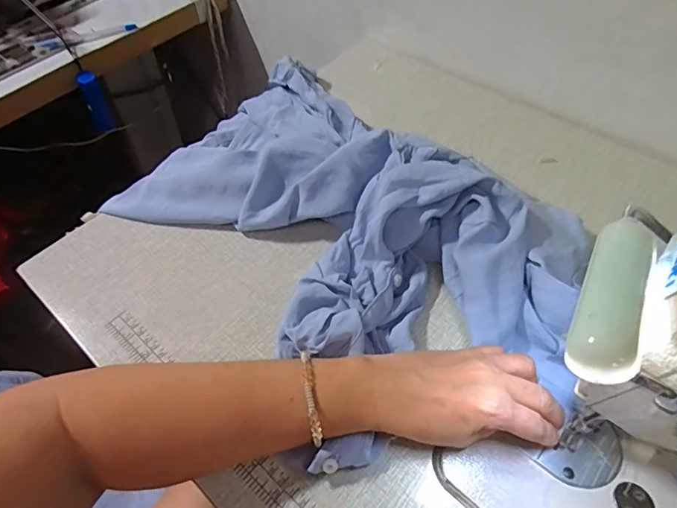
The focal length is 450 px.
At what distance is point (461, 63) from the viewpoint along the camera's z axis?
0.594 m

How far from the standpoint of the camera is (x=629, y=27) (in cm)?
47.0

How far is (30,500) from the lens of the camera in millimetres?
227

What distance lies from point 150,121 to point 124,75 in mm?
120

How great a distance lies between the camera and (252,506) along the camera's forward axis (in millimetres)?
303

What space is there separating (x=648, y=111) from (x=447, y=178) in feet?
0.844

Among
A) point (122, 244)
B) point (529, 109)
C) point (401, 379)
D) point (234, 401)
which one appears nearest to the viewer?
point (234, 401)

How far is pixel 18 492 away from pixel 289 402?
0.505 feet

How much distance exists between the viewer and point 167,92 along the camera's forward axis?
89.0cm

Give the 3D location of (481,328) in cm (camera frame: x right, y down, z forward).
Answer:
(11.1, 5.9, 36.5)

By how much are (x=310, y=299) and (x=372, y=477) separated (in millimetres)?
137

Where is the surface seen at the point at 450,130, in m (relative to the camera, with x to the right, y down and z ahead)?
(0.131, -0.147, 0.550)

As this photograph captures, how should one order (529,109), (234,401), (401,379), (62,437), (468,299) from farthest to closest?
1. (529,109)
2. (468,299)
3. (401,379)
4. (234,401)
5. (62,437)

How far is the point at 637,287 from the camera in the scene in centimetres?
18.7

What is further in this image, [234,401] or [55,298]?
[55,298]

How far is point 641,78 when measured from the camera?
1.582 ft

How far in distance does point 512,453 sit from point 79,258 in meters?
0.406

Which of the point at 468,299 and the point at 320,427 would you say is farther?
the point at 468,299

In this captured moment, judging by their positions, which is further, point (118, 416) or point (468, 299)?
point (468, 299)

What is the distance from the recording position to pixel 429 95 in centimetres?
58.3

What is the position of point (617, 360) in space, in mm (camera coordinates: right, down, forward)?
(97, 37, 167)

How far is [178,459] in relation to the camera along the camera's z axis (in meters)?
0.270

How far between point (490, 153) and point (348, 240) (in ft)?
0.723
